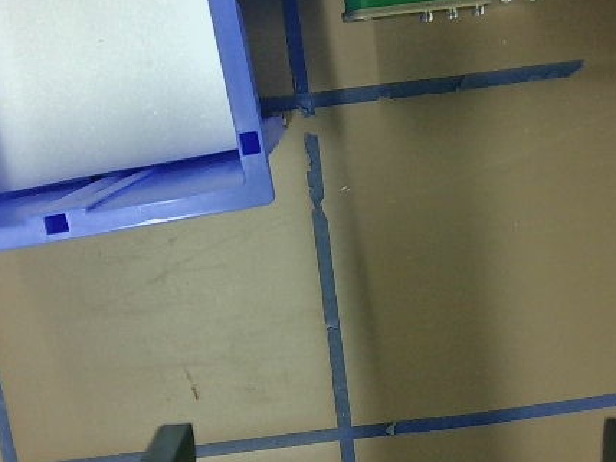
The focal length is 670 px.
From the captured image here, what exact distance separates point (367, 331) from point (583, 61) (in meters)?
0.238

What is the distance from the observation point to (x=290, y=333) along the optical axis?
0.482 meters

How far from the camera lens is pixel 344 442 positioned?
50.0cm

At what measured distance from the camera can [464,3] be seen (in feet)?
1.165

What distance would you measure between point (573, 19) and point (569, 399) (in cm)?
27.0

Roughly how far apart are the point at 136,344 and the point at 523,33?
34.4 cm

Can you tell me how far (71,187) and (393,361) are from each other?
0.819ft

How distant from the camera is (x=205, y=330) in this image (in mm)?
484

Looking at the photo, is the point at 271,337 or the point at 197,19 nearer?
the point at 197,19

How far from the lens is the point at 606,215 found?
45.3cm

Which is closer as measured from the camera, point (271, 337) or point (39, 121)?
point (39, 121)

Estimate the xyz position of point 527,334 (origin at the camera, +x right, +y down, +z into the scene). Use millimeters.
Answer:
(158, 74, 475)

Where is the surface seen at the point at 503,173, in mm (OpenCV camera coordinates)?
(134, -39, 449)

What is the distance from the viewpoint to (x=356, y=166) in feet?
1.484

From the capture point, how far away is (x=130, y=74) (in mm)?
405

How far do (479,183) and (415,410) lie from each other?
17.4cm

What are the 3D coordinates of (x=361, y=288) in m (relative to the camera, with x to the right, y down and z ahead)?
(0.038, 0.041, 0.472)

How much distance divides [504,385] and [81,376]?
1.006ft

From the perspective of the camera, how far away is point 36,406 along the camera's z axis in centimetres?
50.3

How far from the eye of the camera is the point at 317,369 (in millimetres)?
488

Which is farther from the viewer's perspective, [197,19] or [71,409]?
[71,409]
